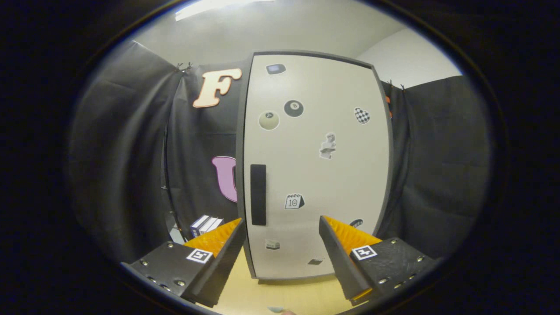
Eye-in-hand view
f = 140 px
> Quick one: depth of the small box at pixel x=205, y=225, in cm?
51.1 centimetres
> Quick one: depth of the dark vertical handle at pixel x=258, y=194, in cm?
27.8 centimetres
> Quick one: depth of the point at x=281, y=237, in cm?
29.9 centimetres
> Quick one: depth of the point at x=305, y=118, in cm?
28.9 centimetres
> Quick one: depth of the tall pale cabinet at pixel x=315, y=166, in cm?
29.1 centimetres
